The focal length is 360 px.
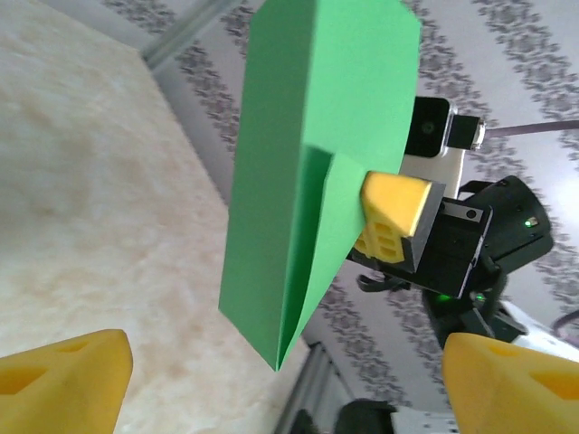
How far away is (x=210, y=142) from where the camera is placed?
0.794m

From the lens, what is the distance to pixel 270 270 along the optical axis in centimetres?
15.5

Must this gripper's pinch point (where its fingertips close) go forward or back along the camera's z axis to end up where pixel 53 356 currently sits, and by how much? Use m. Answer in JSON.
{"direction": "back", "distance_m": 0.019}

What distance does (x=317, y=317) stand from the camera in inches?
30.06

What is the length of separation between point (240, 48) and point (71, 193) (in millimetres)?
522

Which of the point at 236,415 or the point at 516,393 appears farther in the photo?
the point at 236,415

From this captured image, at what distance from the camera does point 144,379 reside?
34.7 cm

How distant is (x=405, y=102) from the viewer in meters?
0.207

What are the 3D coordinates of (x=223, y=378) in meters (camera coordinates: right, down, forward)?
(-0.076, 0.199, 0.445)

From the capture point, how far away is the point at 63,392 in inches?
2.67

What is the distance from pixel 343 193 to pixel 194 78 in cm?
73.6

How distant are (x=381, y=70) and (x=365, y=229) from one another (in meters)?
0.084

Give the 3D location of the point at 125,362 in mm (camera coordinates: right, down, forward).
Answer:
(-41, 37, 93)

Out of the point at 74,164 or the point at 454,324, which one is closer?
the point at 454,324

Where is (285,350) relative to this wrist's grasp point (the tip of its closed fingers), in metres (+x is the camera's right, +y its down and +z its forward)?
(0.000, 0.022, 0.060)

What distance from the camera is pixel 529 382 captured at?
0.066 meters

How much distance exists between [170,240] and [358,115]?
389 mm

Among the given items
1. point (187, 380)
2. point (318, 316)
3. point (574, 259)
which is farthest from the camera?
point (318, 316)

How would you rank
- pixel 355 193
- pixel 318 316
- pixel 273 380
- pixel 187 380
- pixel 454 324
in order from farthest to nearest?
1. pixel 318 316
2. pixel 273 380
3. pixel 187 380
4. pixel 454 324
5. pixel 355 193

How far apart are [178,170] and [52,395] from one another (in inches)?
23.19

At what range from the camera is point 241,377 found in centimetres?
47.6

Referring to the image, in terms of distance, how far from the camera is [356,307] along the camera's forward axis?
740mm

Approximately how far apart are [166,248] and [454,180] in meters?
0.369

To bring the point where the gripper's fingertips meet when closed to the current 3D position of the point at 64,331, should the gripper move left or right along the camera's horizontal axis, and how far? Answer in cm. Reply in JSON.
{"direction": "left", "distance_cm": 18.9}

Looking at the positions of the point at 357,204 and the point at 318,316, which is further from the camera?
the point at 318,316

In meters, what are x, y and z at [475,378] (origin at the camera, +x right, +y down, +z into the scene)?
(0.043, 0.036, 0.080)

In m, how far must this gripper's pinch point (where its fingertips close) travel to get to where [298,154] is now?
0.079
